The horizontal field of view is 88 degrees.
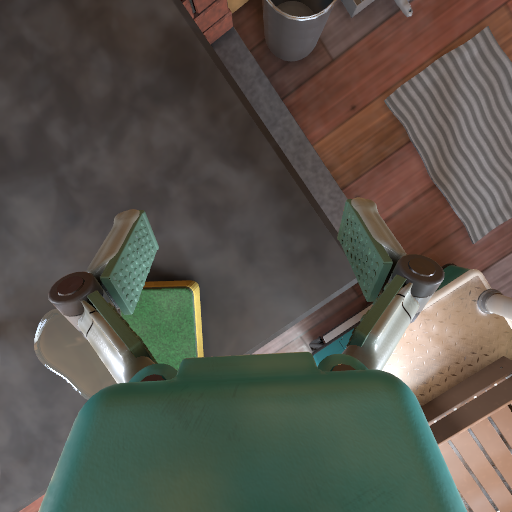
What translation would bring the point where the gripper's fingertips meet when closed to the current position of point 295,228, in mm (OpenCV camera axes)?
(43, -10, 119)

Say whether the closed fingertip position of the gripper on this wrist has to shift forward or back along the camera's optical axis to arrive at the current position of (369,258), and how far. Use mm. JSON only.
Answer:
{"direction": "back", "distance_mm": 29}

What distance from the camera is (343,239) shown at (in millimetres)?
134

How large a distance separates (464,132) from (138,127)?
44.78 inches

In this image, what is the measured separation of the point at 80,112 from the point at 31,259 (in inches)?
5.86

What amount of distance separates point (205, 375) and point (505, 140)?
132.8 cm

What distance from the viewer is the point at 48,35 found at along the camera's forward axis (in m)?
0.232

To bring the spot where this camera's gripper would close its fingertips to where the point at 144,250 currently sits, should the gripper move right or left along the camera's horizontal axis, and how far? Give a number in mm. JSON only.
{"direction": "left", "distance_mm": 48}

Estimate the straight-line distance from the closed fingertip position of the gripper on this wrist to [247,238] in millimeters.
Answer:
120

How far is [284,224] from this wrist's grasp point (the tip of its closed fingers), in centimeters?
12.3

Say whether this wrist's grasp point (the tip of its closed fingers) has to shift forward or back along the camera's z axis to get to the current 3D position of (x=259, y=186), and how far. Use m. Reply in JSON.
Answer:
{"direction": "forward", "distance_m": 0.114}

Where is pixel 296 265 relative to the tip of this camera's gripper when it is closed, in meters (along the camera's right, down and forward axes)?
(0.045, 0.026, 0.124)

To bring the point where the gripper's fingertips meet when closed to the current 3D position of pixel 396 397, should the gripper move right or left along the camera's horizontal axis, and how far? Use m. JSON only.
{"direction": "right", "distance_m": 0.032}

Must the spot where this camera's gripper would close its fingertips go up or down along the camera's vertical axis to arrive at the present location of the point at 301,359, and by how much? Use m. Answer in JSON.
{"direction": "down", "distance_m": 0.041}

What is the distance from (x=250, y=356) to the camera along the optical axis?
0.063m

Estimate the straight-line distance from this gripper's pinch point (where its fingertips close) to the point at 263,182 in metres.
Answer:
0.125

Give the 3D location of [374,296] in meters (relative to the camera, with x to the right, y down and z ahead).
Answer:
(0.049, 0.017, 0.109)

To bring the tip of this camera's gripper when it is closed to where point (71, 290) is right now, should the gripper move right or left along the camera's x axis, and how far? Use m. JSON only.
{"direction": "left", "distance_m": 0.058}

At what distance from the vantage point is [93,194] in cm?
25.0

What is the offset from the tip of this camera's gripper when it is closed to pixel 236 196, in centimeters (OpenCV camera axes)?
(-1.4, -4.0, 11.5)
